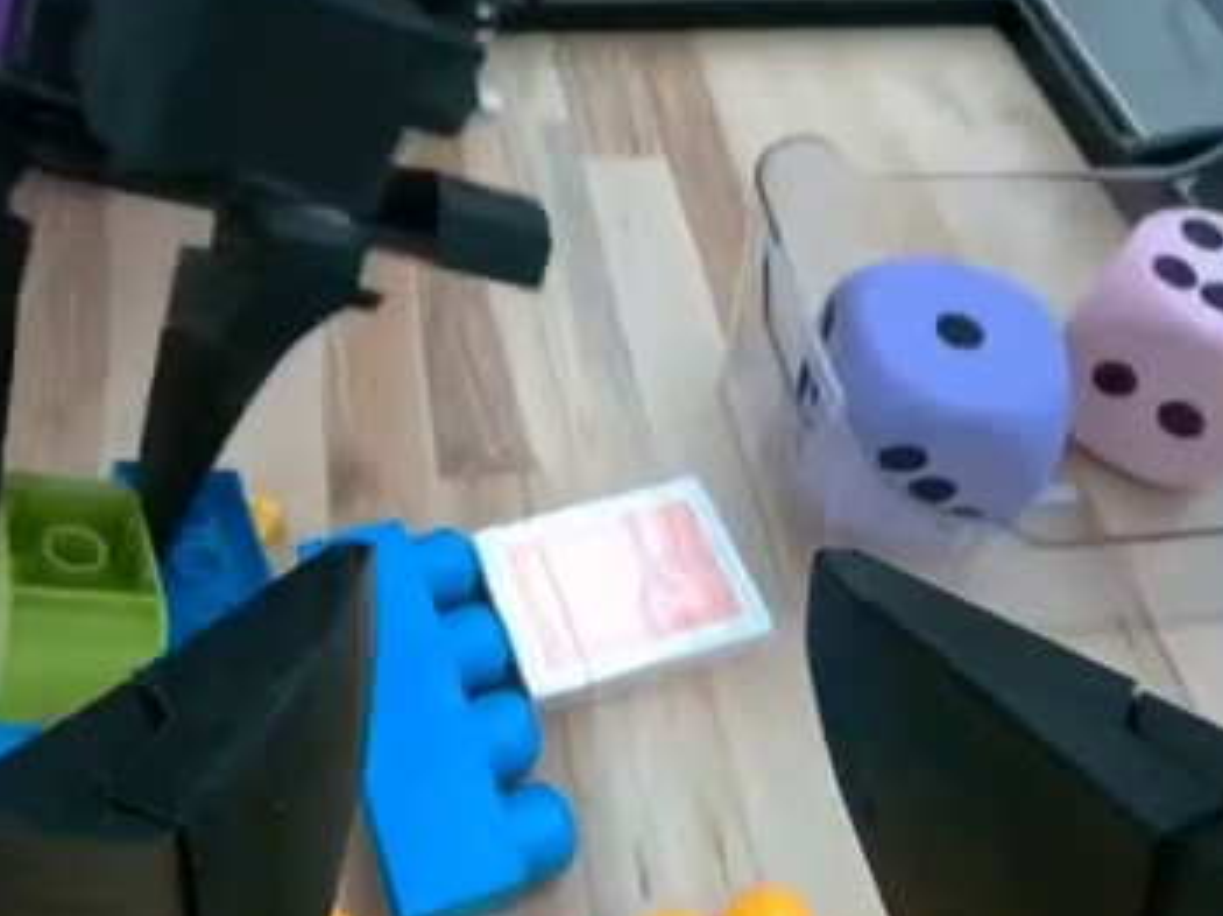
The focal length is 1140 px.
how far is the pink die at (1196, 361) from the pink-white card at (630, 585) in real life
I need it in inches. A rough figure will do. Approx. 9in
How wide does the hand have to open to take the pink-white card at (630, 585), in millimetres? Approx. 87mm
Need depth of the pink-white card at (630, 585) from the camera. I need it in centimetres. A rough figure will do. Approx. 40cm
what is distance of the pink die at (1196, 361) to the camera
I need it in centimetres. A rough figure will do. Approx. 42cm
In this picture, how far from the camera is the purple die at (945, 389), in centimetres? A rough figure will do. Approx. 38cm
